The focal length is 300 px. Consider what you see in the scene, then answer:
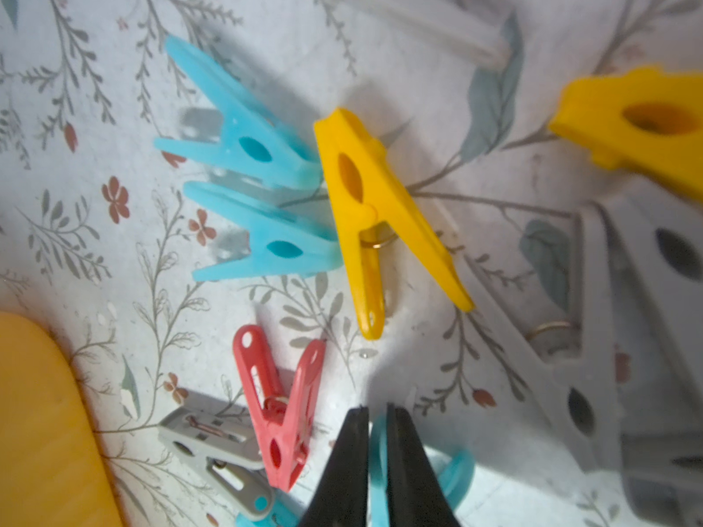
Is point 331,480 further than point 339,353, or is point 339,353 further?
point 339,353

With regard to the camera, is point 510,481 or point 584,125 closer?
point 584,125

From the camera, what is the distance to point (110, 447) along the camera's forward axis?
18.2cm

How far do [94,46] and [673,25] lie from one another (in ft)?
0.555

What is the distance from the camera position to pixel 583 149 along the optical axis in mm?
61

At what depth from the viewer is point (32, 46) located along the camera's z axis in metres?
0.128

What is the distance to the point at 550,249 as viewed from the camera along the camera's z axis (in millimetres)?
68

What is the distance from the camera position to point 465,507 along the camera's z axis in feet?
0.308

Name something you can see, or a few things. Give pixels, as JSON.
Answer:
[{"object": "teal peg", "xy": [379, 463]}]

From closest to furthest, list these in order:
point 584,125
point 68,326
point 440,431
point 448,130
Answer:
1. point 584,125
2. point 448,130
3. point 440,431
4. point 68,326

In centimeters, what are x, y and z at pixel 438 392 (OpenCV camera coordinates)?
(2.7, 3.6, 8.9)

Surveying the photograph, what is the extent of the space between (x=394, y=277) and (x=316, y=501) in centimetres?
5.2

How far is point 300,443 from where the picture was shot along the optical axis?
0.108 metres

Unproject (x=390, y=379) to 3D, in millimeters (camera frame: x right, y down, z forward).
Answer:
(13, 34, 95)

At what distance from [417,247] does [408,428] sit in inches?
1.89

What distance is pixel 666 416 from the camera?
0.065m

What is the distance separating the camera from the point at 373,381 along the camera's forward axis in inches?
3.85

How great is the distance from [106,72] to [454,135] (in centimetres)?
12.7
